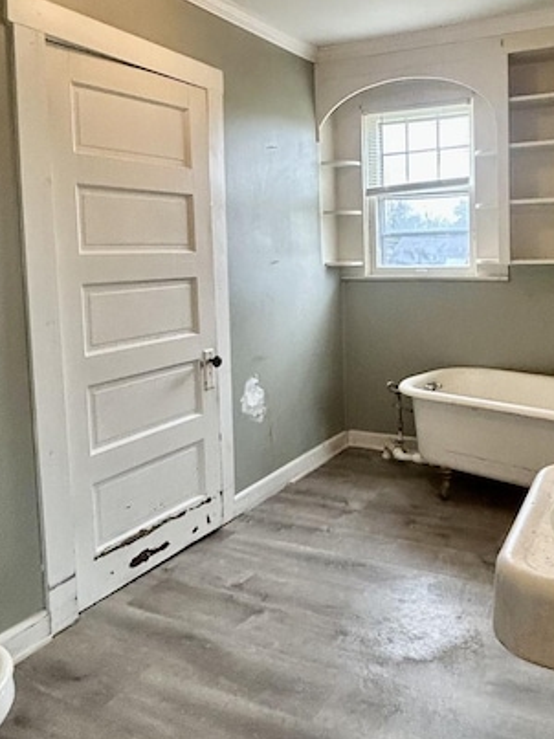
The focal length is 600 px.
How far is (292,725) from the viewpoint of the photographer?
6.19 feet

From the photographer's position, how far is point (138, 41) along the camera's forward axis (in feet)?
7.95

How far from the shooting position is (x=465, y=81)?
315 cm

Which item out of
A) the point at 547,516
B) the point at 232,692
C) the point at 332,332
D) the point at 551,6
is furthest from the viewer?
the point at 332,332

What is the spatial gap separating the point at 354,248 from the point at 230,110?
126 centimetres

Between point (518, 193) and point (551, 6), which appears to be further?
point (518, 193)

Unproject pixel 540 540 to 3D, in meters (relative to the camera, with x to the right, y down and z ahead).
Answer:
(0.47, 0.29, 1.06)

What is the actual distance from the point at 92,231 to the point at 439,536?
203 cm

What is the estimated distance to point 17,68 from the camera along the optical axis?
2039 mm

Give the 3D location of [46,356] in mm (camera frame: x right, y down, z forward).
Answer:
(-781, -75, 2283)

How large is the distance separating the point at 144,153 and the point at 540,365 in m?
2.47

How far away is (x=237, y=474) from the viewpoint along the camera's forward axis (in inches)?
129

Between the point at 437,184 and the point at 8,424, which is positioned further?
the point at 437,184

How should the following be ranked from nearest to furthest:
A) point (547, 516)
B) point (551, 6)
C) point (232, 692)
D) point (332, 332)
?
point (547, 516) → point (232, 692) → point (551, 6) → point (332, 332)

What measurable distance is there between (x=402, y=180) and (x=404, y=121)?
0.38 m

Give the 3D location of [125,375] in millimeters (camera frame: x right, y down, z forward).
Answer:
(-584, -9, 2594)

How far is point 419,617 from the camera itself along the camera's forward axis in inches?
90.7

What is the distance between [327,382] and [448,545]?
4.78 feet

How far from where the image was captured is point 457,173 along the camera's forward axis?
11.4 ft

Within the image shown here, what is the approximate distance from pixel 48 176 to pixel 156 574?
5.48ft

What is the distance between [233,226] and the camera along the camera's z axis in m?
3.08

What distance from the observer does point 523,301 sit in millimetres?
3417
